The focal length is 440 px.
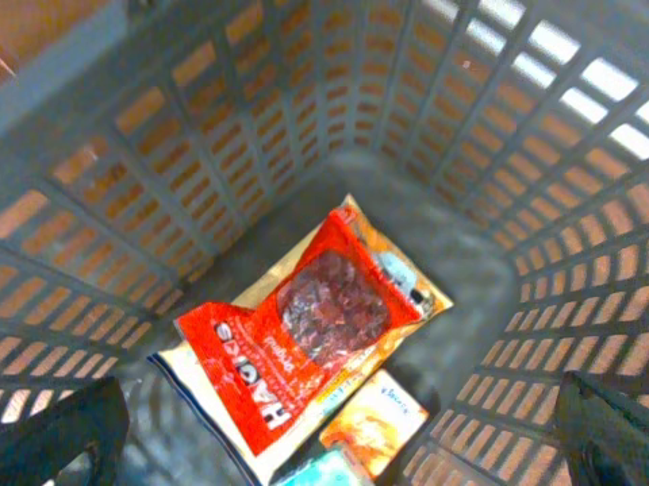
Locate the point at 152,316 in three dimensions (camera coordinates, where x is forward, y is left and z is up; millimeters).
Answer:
(365, 141, -60)

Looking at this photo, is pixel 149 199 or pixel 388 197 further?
pixel 388 197

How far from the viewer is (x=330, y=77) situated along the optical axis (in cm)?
33.3

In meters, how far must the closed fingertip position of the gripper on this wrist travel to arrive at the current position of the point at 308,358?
0.24

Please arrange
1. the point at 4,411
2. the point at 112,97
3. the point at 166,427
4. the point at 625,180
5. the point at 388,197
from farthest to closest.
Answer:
the point at 388,197
the point at 166,427
the point at 4,411
the point at 625,180
the point at 112,97

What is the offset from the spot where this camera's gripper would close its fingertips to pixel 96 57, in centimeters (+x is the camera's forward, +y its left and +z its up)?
(8.7, 9.6, 11.0)

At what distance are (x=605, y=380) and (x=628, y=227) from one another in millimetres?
106

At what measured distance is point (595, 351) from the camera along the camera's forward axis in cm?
24.0

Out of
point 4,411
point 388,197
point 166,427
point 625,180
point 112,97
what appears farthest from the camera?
point 388,197

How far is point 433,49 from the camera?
288mm

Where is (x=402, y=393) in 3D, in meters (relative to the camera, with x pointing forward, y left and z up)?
(0.348, -0.062, -0.121)

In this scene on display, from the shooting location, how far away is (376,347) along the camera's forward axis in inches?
14.14

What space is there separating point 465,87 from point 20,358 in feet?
1.08

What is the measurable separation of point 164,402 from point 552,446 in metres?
0.30

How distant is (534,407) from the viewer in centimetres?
25.5

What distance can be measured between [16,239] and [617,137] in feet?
1.04

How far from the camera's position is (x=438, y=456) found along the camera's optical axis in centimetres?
30.9

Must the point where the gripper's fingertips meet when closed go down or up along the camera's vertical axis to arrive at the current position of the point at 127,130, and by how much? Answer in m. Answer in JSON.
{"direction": "up", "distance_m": 0.090}

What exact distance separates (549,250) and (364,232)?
152 mm

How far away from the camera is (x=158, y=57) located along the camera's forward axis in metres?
0.20

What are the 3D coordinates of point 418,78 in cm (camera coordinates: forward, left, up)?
(31.8, -6.9, 12.0)

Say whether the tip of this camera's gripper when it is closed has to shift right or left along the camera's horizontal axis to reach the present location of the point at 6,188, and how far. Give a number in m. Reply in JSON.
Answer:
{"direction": "left", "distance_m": 0.136}

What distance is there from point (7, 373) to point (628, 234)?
389 mm

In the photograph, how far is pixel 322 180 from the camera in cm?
42.8

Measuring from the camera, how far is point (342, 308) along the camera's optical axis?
33.2cm

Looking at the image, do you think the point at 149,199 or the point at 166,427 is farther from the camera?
the point at 166,427

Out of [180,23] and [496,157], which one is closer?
[180,23]
